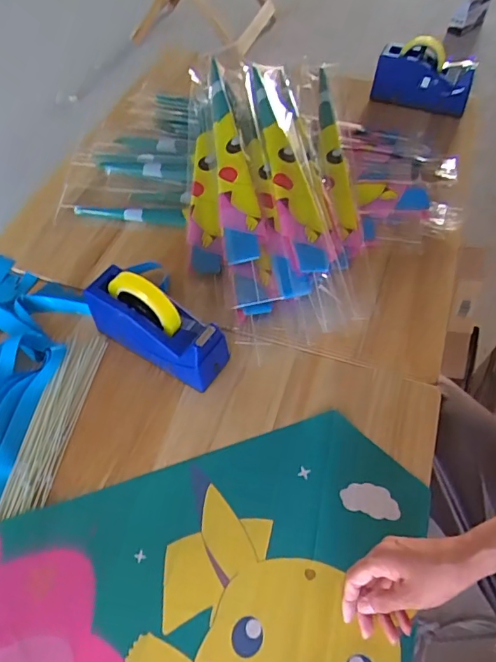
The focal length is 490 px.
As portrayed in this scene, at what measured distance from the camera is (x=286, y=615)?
1.748ft

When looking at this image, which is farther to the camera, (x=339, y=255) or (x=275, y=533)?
(x=339, y=255)

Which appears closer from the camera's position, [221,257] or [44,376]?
[44,376]

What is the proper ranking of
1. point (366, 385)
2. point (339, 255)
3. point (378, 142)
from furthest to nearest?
point (378, 142), point (339, 255), point (366, 385)

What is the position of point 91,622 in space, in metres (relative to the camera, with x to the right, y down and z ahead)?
(-0.171, 0.318, 0.534)

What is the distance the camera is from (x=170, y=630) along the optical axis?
52.7 cm

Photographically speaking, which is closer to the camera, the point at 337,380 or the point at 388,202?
the point at 337,380

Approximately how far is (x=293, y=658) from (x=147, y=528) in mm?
213

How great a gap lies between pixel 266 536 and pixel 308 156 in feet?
2.210

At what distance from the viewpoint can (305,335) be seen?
2.441 ft

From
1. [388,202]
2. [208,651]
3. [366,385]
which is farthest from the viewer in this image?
[388,202]

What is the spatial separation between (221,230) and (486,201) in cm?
117.6

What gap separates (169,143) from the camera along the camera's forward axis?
3.328 feet

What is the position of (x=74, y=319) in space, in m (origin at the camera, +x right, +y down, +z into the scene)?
(-0.279, -0.018, 0.783)

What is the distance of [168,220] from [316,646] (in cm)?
69.6

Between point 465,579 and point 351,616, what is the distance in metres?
0.131

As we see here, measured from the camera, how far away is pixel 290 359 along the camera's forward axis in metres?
0.739

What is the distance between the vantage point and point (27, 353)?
723 millimetres

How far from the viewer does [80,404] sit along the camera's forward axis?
68.9 centimetres

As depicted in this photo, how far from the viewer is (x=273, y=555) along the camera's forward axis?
22.44 inches

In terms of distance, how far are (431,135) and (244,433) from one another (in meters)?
0.799

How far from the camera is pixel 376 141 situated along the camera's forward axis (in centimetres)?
102.6

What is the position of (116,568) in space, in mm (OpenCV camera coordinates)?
(-152, 274, 564)
